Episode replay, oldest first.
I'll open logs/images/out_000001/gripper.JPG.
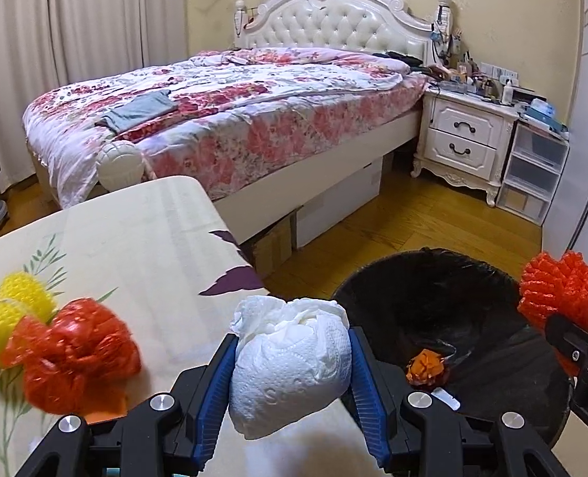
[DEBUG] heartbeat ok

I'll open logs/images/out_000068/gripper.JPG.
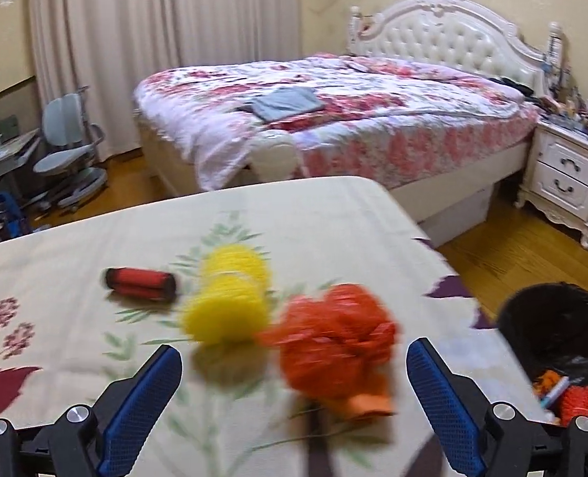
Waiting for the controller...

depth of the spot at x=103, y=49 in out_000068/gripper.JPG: 194.3 cm
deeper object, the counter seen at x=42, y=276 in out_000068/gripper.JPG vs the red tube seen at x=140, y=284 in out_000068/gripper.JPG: the counter
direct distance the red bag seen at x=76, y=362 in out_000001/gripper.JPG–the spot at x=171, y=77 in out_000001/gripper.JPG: 143.5 cm
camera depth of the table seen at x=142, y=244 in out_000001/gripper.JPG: 27.0 cm
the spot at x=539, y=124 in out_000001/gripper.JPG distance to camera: 119.4 cm
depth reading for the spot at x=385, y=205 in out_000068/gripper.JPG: 35.4 cm
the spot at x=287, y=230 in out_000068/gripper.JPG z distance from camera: 31.3 cm
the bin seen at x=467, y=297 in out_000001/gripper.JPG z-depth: 36.0 cm
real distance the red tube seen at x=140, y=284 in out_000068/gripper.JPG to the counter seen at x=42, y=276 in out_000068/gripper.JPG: 16.5 cm
